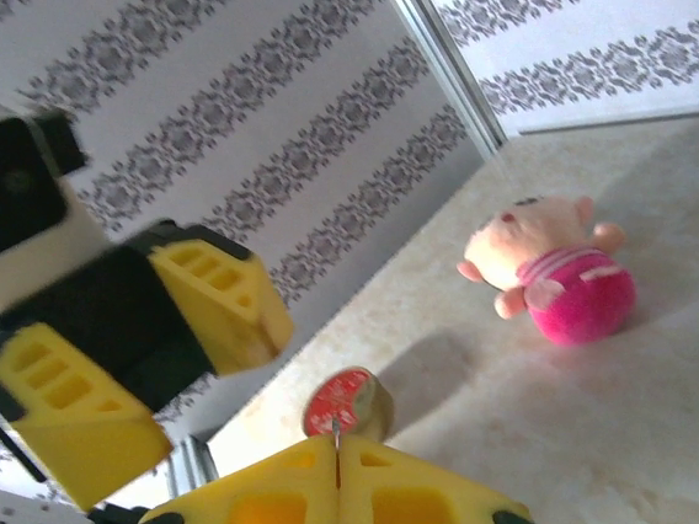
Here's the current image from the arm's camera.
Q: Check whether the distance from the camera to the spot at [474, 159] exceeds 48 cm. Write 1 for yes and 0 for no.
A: 1
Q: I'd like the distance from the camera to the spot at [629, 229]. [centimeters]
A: about 51 cm
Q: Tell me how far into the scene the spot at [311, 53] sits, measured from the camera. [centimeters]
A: about 75 cm
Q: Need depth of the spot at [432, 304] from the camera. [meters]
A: about 0.62 m
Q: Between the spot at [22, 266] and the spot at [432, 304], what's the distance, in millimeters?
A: about 510 mm
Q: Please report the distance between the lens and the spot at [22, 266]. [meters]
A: about 0.17 m
